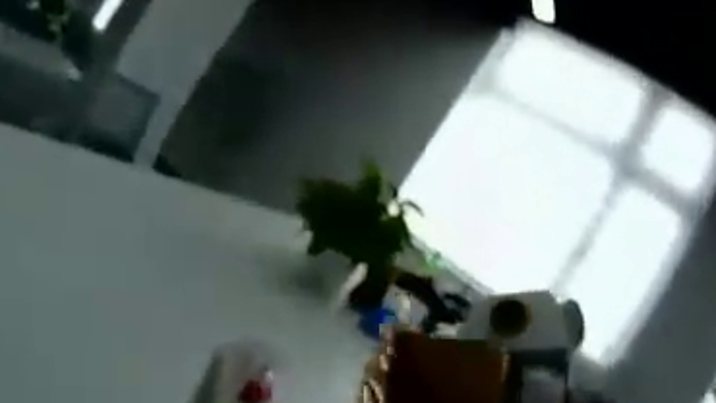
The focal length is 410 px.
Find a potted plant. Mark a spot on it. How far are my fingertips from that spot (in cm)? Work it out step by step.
Where the fingertips would meet: at (365, 400), depth ≈ 12.4 cm
Potted plant: at (353, 219), depth ≈ 111.3 cm
Ahead = object depth - fingertip depth = 111.3 - 12.4 = 98.9 cm
Right of the fingertips ≈ -5.1 cm
Down from the fingertips ≈ -11.0 cm
Distance = √(ahead² + right² + down²) = √(98.9² + (-5.1)² + (-11.0)²) = 99.6 cm
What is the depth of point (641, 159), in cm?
204.5
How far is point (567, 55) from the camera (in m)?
2.27
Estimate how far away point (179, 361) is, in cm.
49.7
